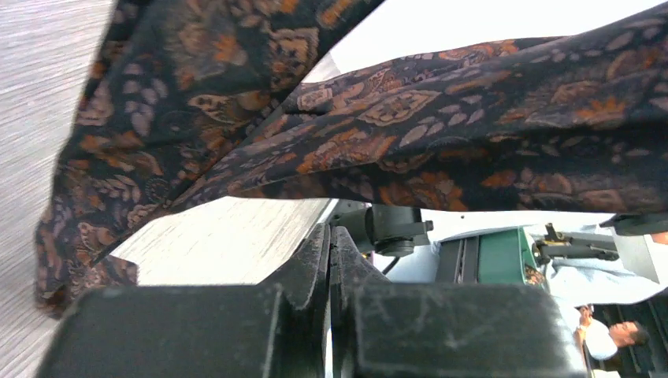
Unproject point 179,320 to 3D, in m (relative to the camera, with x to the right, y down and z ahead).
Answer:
(-0.015, 0.012, 0.032)

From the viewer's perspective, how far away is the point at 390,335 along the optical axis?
0.031 metres

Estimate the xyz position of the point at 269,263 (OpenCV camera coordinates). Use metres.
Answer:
(-0.076, 0.086, 0.406)

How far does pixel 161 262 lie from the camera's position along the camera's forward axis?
1.000 ft

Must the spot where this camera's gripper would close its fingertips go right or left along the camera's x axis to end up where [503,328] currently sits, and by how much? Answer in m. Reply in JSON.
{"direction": "right", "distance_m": 0.018}

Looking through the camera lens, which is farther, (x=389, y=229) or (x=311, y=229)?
(x=311, y=229)

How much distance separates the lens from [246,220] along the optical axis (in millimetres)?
393

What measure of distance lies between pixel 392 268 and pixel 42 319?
0.424 metres

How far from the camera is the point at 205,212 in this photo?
0.352 m

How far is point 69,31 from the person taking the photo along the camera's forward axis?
11.48 inches

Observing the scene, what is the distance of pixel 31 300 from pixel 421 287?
0.299m

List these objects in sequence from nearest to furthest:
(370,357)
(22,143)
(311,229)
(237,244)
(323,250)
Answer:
(370,357), (323,250), (22,143), (237,244), (311,229)

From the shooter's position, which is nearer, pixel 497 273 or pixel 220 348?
pixel 220 348

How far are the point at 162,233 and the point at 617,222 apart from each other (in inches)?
18.26

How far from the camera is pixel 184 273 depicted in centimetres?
31.9

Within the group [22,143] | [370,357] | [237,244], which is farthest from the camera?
[237,244]

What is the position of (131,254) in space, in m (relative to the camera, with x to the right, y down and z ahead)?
(-0.172, 0.054, 0.286)

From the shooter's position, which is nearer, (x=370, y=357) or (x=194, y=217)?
(x=370, y=357)

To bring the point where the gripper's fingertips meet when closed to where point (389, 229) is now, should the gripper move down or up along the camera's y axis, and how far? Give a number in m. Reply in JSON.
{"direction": "down", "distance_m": 0.029}

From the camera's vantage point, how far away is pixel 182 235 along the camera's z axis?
1.073ft

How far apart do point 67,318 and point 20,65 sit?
329 mm

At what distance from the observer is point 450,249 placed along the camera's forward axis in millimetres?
617

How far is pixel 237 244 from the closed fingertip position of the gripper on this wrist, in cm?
25.2

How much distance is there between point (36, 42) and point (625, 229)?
0.581 meters

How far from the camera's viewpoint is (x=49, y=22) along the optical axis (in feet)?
0.921

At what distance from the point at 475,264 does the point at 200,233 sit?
0.432m

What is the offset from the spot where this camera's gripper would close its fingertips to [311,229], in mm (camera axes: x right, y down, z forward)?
(-28, 36, 326)
